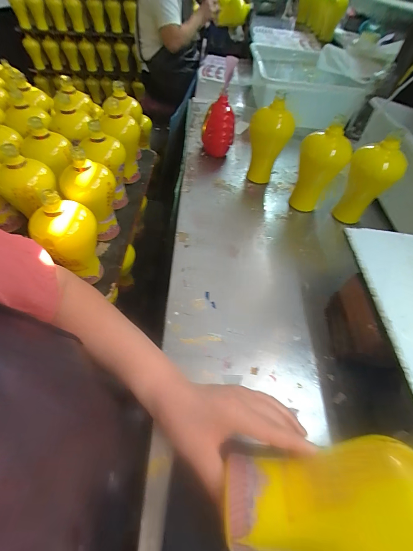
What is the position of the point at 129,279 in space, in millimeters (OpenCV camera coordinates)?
(-239, 14, 824)

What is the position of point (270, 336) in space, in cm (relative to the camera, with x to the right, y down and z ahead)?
(11.0, 10.6, 45.9)

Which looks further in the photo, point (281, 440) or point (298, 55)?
point (298, 55)

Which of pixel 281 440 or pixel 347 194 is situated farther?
pixel 347 194

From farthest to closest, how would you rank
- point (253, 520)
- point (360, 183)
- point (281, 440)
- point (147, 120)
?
point (147, 120) → point (360, 183) → point (281, 440) → point (253, 520)

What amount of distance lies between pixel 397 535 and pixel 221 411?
0.149 metres

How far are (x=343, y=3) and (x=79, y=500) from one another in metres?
1.838

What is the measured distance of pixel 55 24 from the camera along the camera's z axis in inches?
61.14

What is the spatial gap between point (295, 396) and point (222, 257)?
28.9 cm

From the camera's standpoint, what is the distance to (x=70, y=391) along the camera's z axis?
23.2 cm

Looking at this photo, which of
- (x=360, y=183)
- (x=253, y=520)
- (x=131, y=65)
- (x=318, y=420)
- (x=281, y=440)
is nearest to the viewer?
(x=253, y=520)

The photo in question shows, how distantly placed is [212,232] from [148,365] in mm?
383

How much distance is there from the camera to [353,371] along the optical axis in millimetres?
421

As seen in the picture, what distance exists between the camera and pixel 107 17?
1.435m

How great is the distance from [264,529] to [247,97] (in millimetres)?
1415

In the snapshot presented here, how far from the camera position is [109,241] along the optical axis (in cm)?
67.2

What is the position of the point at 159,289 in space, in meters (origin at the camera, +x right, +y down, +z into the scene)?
(-0.164, 0.050, 0.934)

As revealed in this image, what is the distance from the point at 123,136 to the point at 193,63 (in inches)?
30.87

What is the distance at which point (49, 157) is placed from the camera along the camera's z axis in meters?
0.617

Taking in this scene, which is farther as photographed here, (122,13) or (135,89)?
(135,89)

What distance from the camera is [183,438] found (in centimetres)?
25.3

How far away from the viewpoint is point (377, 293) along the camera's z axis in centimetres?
37.9

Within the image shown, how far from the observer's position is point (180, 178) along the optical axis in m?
0.692
